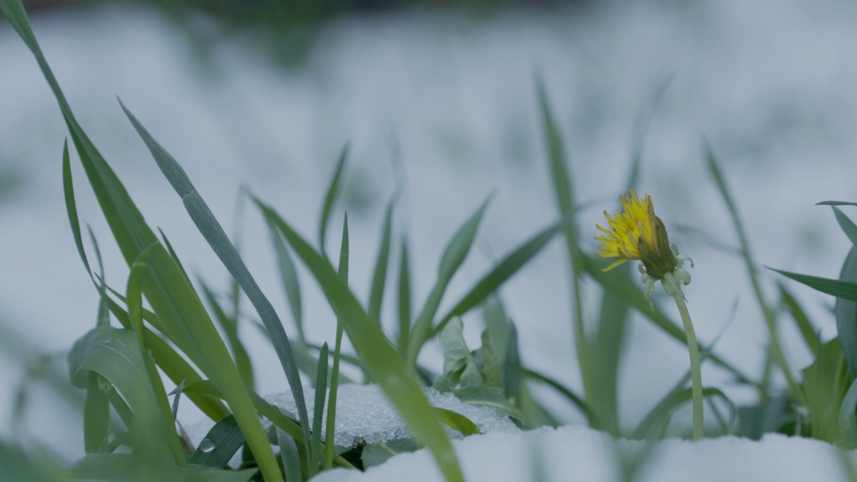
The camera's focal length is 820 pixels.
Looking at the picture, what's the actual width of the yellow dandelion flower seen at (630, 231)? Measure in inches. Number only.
1.1
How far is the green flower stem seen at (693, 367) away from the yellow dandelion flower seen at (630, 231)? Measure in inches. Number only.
1.8
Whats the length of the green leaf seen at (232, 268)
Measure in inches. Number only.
4.6
